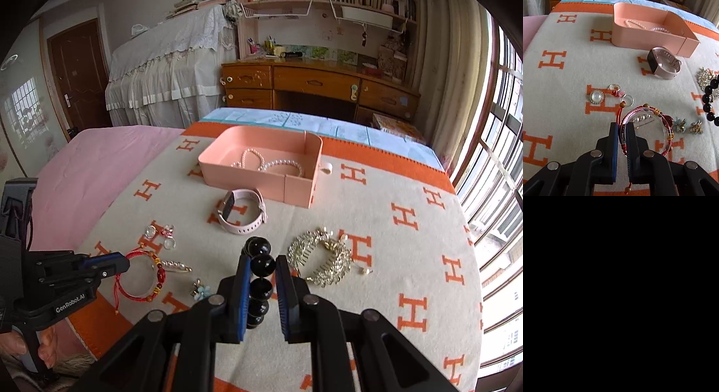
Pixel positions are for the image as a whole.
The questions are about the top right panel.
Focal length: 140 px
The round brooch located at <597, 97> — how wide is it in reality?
2 centimeters.

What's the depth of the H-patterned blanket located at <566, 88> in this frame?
19 centimeters.

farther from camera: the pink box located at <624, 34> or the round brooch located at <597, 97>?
The pink box.

